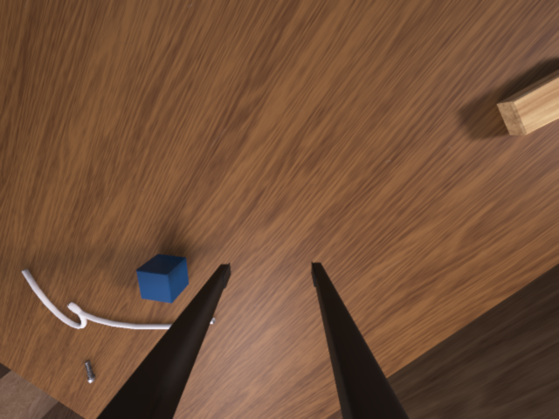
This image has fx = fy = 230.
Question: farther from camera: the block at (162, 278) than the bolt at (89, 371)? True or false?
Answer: False.

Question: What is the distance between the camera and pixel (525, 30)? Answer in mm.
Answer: It's 126 mm away.

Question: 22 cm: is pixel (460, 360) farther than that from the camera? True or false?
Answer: True.

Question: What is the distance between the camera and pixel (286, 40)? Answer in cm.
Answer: 14.6 cm or so.

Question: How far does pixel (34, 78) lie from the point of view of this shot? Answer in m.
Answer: Somewhere near 0.182 m.

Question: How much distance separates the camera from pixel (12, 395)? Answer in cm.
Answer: 132.7 cm from the camera.

